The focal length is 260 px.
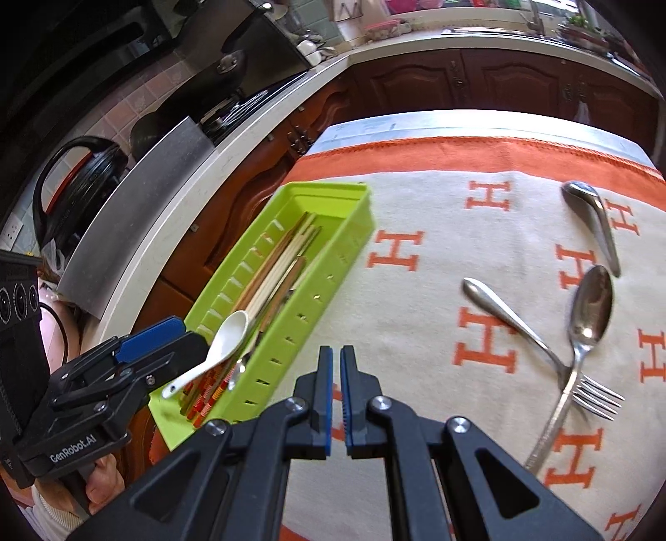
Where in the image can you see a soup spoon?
[601,220]

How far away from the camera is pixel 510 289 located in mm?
161

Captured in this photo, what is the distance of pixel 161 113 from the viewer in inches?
16.09

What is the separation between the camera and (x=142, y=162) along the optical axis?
27.3 centimetres

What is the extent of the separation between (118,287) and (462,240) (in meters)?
0.43

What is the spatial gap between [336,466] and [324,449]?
0.373ft

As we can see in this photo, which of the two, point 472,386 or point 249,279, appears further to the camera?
point 249,279

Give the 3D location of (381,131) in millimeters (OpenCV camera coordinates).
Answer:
(79, -259, 364)

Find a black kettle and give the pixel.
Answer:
(83, 179)

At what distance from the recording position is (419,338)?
0.17 meters

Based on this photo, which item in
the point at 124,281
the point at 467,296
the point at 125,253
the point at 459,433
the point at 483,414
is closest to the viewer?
the point at 459,433

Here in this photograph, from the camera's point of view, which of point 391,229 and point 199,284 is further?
point 199,284

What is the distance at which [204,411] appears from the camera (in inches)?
8.11

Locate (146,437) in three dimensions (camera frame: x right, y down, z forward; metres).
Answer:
(-0.306, 0.246, 0.275)

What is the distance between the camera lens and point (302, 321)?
0.20 metres

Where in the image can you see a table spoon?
(591, 308)

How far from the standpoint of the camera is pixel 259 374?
0.582 ft

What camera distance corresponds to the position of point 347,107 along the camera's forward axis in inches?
24.77

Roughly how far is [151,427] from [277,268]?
1.118 ft

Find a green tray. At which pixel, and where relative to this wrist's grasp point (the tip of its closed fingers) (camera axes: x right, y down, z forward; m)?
(333, 189), offset (-0.001, -0.134, 0.116)

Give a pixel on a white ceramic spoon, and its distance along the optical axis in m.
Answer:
(217, 346), 0.236 m

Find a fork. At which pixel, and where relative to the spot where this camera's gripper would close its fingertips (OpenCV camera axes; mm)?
(512, 321), offset (126, -12, 18)
